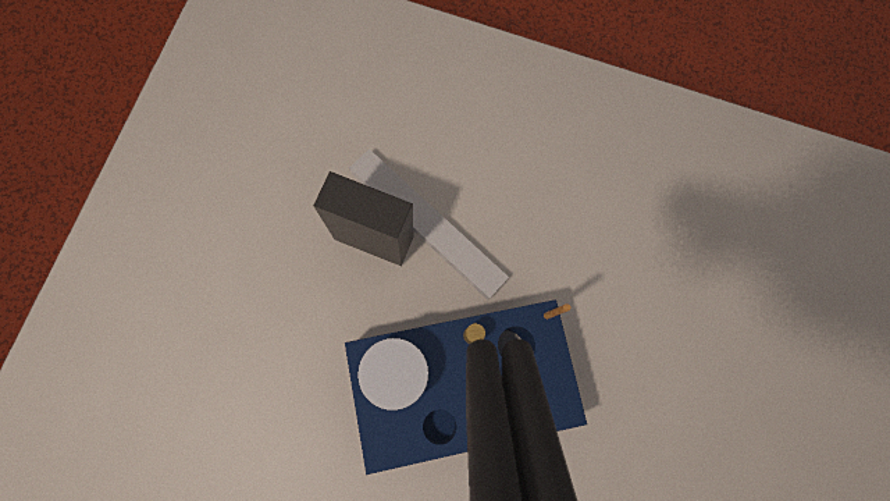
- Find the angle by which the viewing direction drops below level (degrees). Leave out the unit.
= 77
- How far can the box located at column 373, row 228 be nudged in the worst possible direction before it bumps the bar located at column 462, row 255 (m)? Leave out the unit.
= 0.004
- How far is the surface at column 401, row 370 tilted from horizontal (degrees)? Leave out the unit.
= 0
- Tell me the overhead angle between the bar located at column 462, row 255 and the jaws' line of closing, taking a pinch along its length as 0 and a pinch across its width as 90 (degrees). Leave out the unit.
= 43
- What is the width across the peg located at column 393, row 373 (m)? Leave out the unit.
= 0.043
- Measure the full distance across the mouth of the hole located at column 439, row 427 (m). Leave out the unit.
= 0.022
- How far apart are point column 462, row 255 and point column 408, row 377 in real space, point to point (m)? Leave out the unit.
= 0.115
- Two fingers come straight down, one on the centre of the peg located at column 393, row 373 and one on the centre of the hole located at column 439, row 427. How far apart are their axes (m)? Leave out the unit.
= 0.046
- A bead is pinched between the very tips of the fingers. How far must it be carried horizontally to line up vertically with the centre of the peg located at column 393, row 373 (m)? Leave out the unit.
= 0.032
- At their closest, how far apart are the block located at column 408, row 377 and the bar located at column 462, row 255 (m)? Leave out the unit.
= 0.013
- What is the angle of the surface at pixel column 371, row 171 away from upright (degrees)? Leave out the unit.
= 90
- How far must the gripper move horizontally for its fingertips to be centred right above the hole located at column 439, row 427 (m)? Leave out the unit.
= 0.035
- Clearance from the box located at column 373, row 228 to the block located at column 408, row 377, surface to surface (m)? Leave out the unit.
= 0.052
